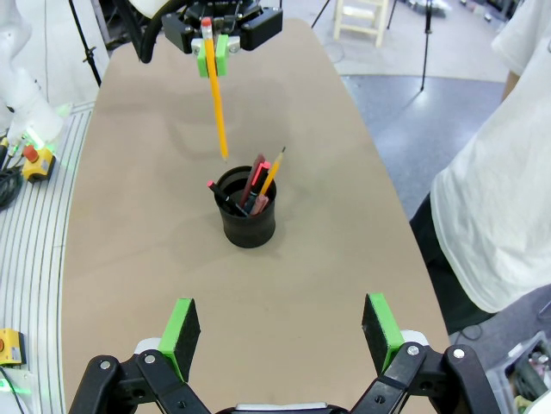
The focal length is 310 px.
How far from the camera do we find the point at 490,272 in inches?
19.01

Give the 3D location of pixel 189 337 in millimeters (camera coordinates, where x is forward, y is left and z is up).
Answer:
(124, 37, -52)

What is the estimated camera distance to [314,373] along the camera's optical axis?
0.389 m

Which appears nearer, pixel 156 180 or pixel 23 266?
pixel 156 180

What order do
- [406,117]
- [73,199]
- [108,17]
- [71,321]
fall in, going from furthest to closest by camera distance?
[108,17]
[406,117]
[73,199]
[71,321]

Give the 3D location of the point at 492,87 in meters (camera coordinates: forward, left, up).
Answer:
(2.322, -2.090, 1.237)

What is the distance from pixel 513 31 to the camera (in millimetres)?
353

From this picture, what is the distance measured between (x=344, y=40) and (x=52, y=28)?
7.718 feet

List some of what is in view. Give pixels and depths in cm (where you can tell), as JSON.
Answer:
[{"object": "pens", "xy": [260, 181], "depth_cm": 42.8}, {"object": "yellow-orange pencil", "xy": [216, 98]}, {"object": "pen holder", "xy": [248, 220], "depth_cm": 40.8}]

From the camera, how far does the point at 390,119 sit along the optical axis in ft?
6.497

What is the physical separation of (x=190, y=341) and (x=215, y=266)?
34.5cm

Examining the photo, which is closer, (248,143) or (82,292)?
(82,292)

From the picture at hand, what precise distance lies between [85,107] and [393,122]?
72.07 inches

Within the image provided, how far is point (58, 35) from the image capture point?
4.202 ft

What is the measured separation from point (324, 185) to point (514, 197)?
33.1cm

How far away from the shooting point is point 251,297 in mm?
441

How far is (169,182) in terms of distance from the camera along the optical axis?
0.538 metres

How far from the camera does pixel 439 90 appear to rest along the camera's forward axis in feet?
7.197
